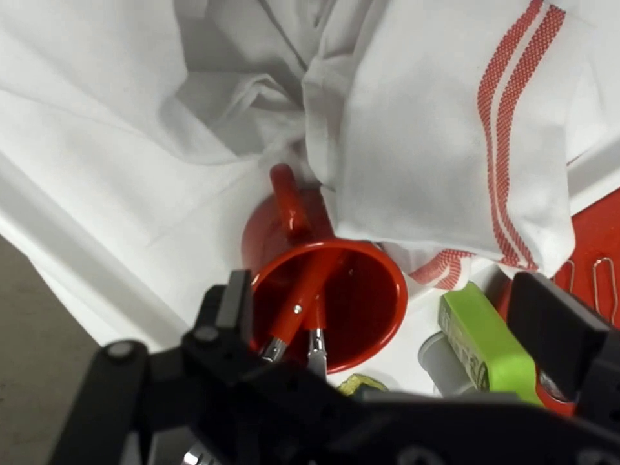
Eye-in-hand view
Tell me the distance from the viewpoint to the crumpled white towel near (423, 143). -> 21.6 centimeters.
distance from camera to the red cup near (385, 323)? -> 26.5 centimeters.
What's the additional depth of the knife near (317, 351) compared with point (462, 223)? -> 6.5 centimeters.
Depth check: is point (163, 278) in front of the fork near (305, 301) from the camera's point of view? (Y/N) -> N.
